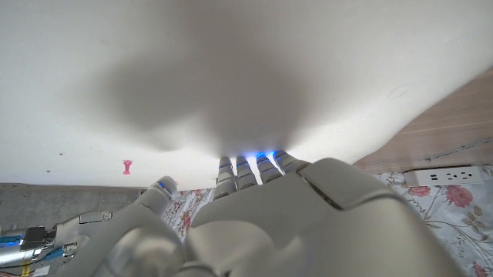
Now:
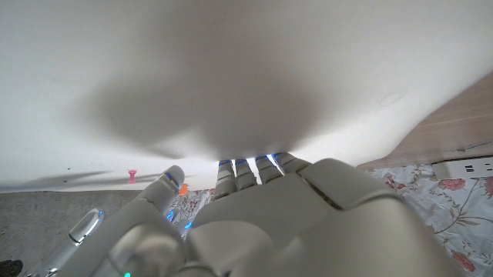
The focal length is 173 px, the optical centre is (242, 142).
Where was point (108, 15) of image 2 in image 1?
out of view
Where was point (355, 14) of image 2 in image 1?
out of view
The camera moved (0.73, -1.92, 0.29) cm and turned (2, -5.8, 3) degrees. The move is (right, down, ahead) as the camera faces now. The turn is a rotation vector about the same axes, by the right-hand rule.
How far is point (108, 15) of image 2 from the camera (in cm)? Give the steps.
In image 1: out of view, so can't triangulate
Depth ~ 3.5 cm
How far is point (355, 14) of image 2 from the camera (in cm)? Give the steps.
In image 1: out of view, so can't triangulate
Depth ~ 3.9 cm
